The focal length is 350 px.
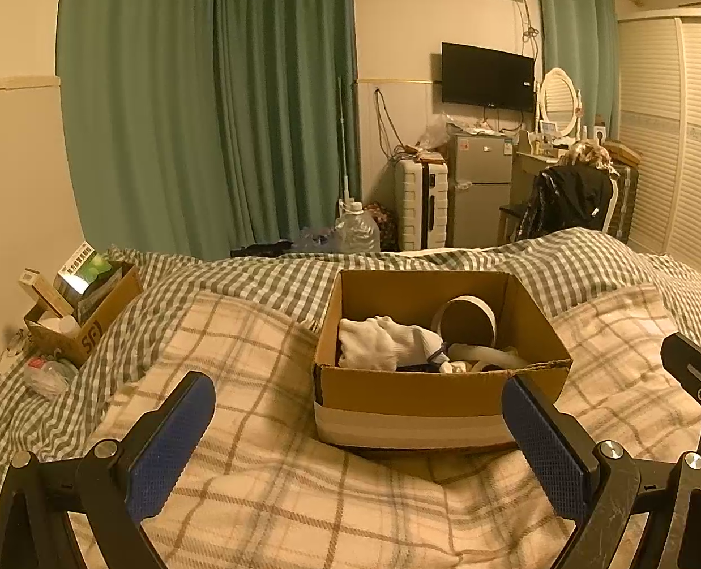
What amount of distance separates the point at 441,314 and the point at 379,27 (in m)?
2.276

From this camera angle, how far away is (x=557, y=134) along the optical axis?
2044mm

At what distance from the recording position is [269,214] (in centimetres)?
240.1

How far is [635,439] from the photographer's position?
19.5 centimetres

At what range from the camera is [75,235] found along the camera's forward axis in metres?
0.670

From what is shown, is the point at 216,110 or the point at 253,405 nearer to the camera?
the point at 253,405

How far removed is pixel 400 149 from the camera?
2.205 meters

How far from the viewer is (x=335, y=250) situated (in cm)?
189.0

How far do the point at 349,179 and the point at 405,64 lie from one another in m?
0.910

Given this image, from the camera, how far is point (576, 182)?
49.58 inches

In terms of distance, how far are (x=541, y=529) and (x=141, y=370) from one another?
42.4 cm

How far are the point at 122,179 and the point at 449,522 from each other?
4.181 ft

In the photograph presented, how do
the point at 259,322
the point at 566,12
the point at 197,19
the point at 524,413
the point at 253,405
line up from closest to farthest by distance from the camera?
1. the point at 524,413
2. the point at 253,405
3. the point at 259,322
4. the point at 197,19
5. the point at 566,12

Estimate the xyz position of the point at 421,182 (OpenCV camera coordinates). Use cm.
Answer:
(40.9, -58.5, 192.4)

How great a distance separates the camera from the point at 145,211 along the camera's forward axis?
3.703 ft

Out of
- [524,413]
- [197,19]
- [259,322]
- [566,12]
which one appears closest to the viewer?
[524,413]

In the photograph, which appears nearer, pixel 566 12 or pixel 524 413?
pixel 524 413

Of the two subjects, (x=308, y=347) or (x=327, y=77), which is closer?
(x=308, y=347)

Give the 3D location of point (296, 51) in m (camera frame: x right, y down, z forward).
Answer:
(-0.364, -1.527, 1.903)

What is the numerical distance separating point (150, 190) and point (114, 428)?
120.0 cm

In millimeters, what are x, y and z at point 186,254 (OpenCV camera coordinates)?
(-795, -142, 1550)

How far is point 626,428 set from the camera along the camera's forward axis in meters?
0.211

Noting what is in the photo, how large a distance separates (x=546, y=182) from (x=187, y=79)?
72.05 inches
